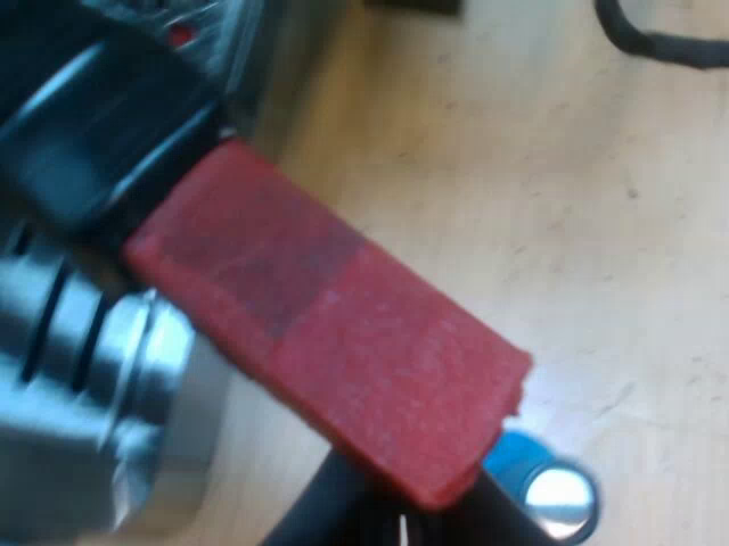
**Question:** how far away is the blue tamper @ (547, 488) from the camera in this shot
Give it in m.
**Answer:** Roughly 0.195 meters.

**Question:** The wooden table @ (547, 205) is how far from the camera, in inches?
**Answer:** The depth is 11.8 inches.

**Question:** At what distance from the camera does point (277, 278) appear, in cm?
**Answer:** Point (277, 278) sits about 8.2 centimeters away.

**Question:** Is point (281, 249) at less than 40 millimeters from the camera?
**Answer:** No

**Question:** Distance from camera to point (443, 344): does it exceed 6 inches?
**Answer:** No

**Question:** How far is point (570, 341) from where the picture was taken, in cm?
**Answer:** It's about 28.0 centimeters away.

